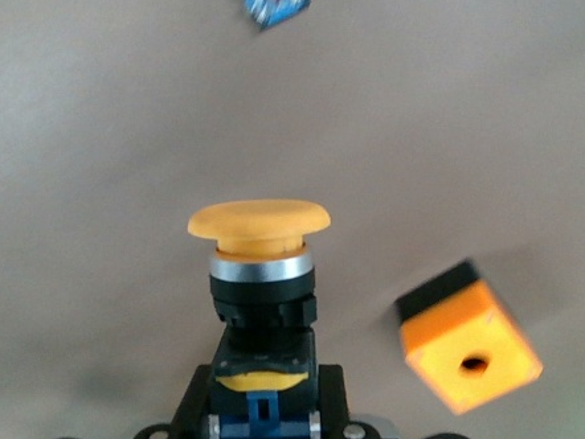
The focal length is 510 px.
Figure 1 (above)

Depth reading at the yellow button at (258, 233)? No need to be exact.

14 centimetres

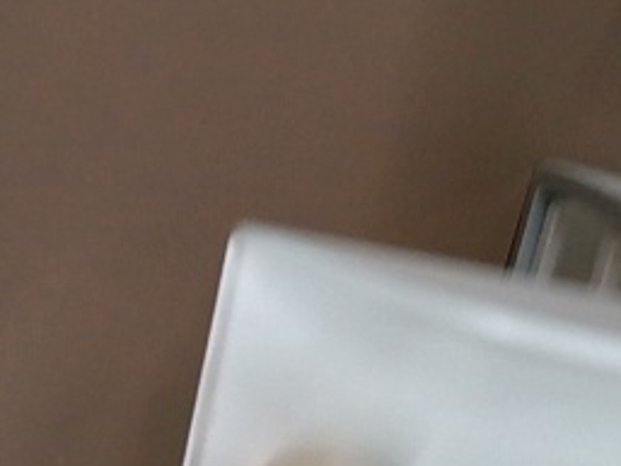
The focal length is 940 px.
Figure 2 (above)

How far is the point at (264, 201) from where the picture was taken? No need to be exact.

48 centimetres

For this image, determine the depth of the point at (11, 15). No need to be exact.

44 centimetres

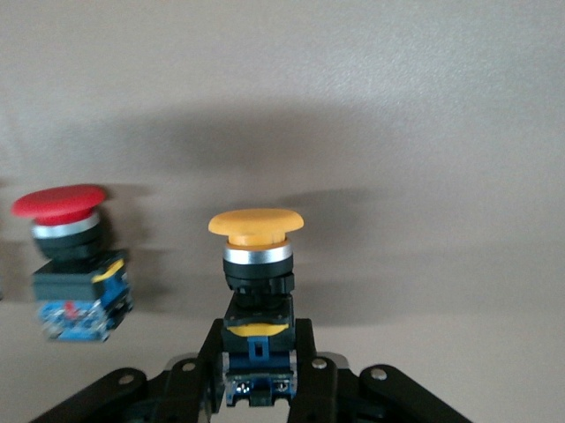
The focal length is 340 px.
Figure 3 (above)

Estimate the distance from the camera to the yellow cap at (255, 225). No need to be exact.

14 centimetres

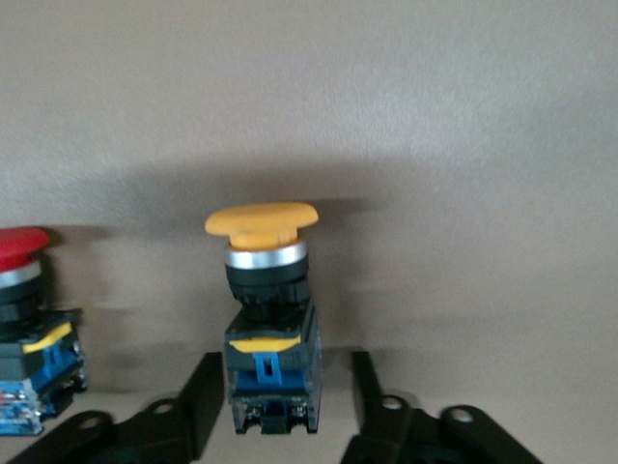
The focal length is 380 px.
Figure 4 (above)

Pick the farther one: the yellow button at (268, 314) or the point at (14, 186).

The point at (14, 186)

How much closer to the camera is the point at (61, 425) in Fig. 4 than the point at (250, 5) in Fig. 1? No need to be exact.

18 centimetres

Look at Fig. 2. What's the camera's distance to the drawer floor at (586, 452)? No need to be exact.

27 centimetres

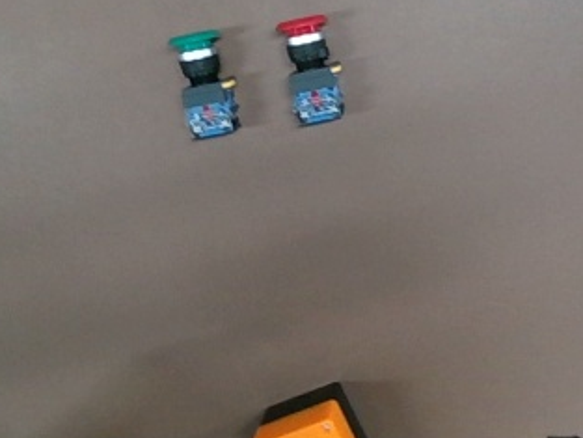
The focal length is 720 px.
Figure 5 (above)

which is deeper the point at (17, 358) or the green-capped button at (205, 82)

The point at (17, 358)

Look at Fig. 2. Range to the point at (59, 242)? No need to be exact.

48 centimetres

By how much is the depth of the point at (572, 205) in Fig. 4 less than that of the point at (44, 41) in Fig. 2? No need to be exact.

31 centimetres

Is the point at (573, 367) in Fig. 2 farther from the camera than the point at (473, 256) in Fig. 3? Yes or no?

Yes

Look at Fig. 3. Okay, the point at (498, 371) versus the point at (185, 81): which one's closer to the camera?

The point at (185, 81)

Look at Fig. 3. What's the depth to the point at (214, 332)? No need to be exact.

14 centimetres

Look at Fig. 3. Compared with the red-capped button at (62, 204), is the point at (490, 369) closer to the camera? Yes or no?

No

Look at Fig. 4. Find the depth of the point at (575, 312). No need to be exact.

15 centimetres

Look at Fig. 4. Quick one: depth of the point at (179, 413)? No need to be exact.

11 centimetres

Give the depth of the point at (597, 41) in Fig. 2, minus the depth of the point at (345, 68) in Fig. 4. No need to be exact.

34 centimetres

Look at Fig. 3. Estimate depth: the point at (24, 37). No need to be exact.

16 centimetres

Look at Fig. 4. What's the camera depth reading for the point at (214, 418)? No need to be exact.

15 centimetres

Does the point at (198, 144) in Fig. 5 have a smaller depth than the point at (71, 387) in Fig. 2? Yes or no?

No

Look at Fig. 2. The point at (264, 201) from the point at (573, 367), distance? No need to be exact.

24 centimetres

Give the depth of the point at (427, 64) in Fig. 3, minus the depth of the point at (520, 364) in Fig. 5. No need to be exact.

-44 centimetres

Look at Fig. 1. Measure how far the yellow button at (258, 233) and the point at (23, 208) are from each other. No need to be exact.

32 centimetres

